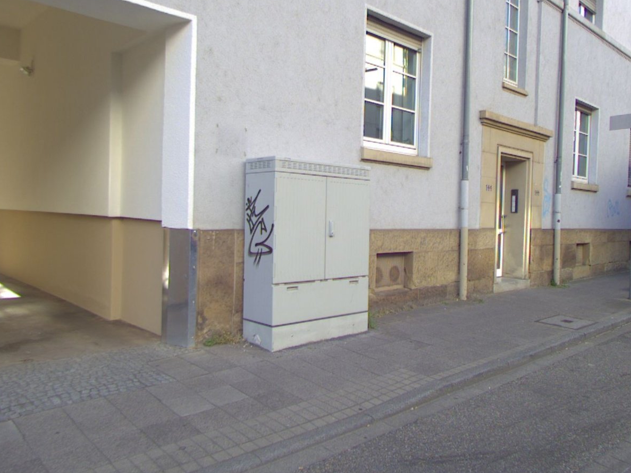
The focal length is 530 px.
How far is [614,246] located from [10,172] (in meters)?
13.5

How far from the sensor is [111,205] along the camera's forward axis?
6221mm

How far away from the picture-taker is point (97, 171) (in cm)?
645

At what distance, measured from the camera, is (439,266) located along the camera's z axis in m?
7.96

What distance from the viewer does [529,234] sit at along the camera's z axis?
10.0m

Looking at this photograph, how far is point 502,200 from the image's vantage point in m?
10.2

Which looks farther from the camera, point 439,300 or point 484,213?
point 484,213

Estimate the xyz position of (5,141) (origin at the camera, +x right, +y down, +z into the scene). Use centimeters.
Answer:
(-570, -168, 968)

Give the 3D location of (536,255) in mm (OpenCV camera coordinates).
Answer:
(4256, 353, 10147)

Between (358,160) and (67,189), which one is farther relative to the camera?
(67,189)

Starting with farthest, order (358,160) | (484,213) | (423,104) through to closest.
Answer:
(484,213) > (423,104) > (358,160)

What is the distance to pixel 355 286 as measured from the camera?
232 inches

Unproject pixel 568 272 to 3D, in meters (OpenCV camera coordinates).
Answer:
(5.41, 0.74, 11.26)

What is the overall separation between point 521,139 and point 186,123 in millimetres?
6744

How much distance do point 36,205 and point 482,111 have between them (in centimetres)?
728

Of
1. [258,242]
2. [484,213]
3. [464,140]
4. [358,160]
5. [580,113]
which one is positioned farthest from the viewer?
[580,113]

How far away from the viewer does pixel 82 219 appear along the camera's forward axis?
7071 millimetres

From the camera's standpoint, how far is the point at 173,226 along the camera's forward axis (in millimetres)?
5194

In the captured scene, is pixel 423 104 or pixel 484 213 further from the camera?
pixel 484 213

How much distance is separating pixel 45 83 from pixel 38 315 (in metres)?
3.55

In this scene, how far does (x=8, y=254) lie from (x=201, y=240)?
6.62 metres

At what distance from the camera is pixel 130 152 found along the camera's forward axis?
19.8ft

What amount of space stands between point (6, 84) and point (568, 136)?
1100 cm
